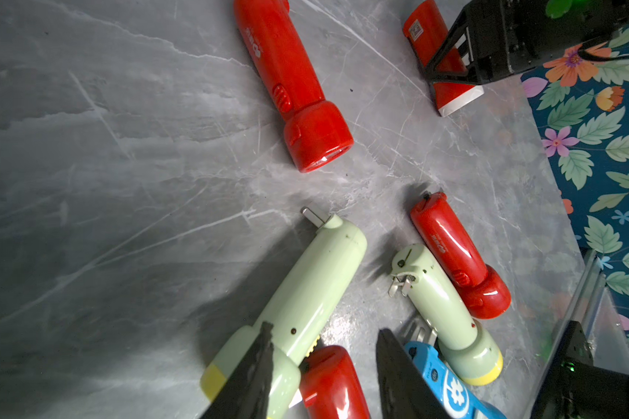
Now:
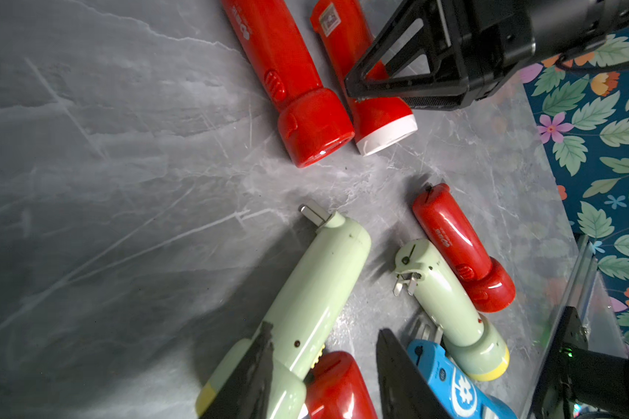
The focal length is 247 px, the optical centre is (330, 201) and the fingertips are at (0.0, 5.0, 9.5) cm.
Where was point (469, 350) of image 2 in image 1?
[462, 354]
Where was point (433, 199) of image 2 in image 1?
[429, 206]
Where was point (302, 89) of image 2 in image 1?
[306, 102]
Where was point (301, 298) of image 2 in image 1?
[299, 291]
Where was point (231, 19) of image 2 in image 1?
[245, 39]
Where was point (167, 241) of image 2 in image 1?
[181, 234]
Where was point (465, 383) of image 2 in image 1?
[457, 385]
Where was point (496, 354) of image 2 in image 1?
[489, 359]
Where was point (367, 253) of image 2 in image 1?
[363, 254]
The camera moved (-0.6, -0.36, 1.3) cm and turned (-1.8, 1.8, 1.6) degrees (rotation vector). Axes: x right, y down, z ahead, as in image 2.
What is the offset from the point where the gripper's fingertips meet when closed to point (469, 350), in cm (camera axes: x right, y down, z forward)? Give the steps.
Match in image 1: (462, 354)
Lens distortion: small
With the camera's turn undone = (462, 354) rotated by (1.8, -1.8, -1.6) degrees = (454, 338)
Disparity in x = 454 − 469 = -15 px
Pixels from centre = 454 − 330 = 124 px
Depth = (focal length × move right − pixels from centre × move ahead) / disparity = (247 × (-0.6) − 124 × 1.3) / (-15) = (-148.2 − 161.2) / (-15) = -309.4 / (-15) = 20.6 cm
Right of the camera ≈ 11.7 cm
Down from the camera ≈ 11.7 cm
Offset = (right, down, depth) − fingertips = (11.7, 11.7, 20.6) − (0.0, 5.0, 9.5) = (11.7, 6.7, 11.1) cm
Between the fingers? no
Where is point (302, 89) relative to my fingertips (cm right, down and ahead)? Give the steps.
Match in image 1: (306, 102)
Lens distortion: small
With the camera's turn undone = (306, 102) rotated by (1.8, -1.8, -1.6) degrees = (295, 93)
Disparity in x = 295 − 302 = -7 px, too small to triangulate
Depth by eye ≈ 14.8 cm
Right of the camera ≈ -1.6 cm
Down from the camera ≈ -6.3 cm
Offset = (right, down, depth) − fingertips = (-1.6, -6.3, 14.8) − (0.0, 5.0, 9.5) = (-1.6, -11.3, 5.3) cm
Between the fingers? no
